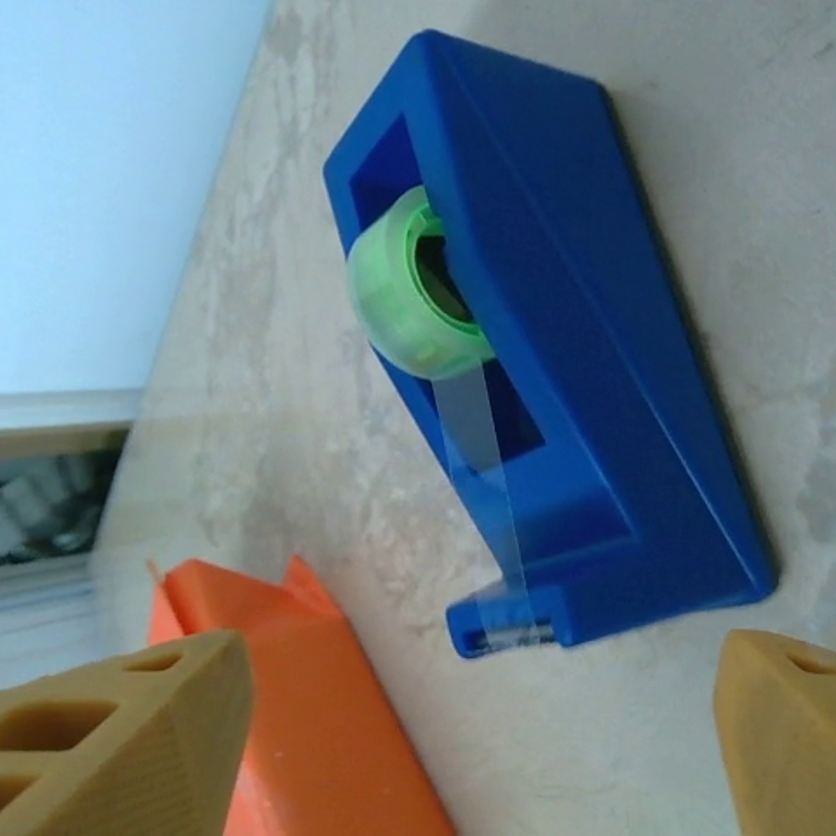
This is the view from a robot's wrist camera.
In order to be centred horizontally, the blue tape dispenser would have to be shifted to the left.
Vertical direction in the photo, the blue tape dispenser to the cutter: down.
